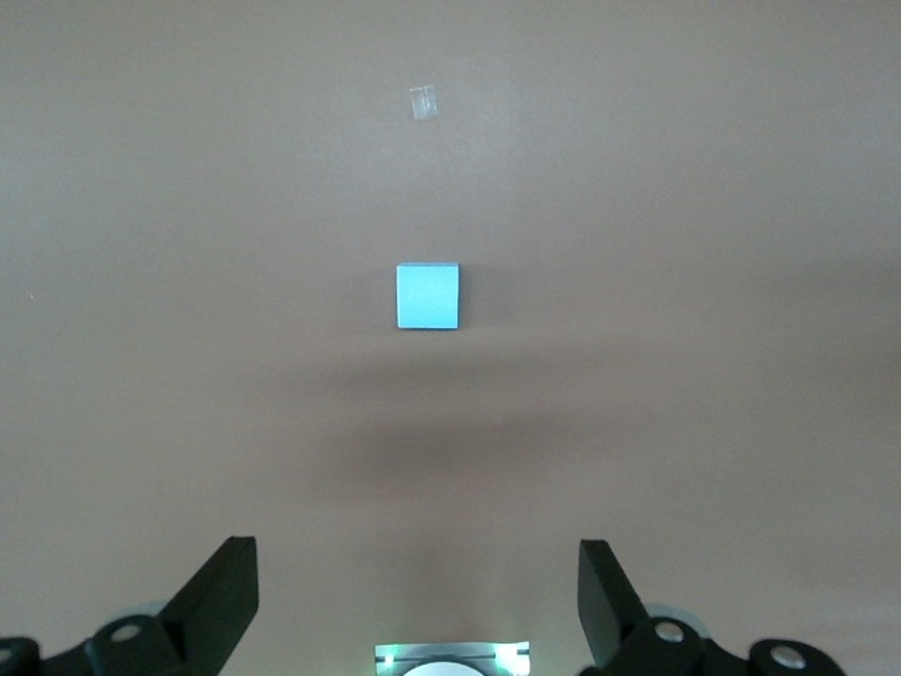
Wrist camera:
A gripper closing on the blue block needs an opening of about 2 inches.
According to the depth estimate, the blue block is 21 inches from the camera.
